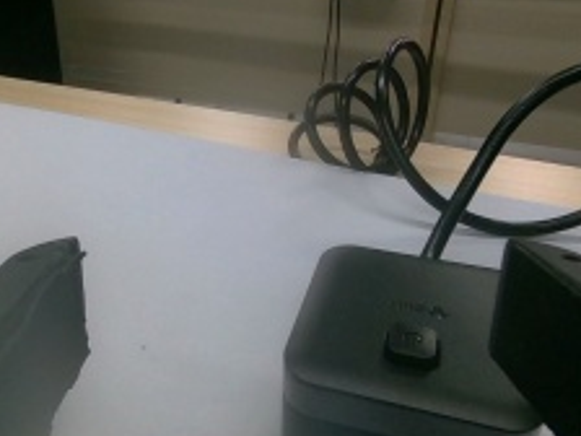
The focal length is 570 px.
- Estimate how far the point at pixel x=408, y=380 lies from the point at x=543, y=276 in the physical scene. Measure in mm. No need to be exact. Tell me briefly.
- approx 52mm
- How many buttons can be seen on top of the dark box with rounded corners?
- There is one button on top of it.
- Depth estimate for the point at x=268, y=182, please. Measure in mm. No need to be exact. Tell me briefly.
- About 332mm from the camera.
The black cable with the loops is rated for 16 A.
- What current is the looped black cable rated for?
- 16 A
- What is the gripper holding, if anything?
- Nothing that can be seen
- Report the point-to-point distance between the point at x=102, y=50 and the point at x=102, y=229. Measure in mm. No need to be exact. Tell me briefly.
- About 1488mm apart.
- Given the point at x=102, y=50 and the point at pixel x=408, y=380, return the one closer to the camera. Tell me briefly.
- That's the point at pixel x=408, y=380.
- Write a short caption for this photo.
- A dark boxy device with a button on top sits on a pale surface, with a looped black cable behind it.
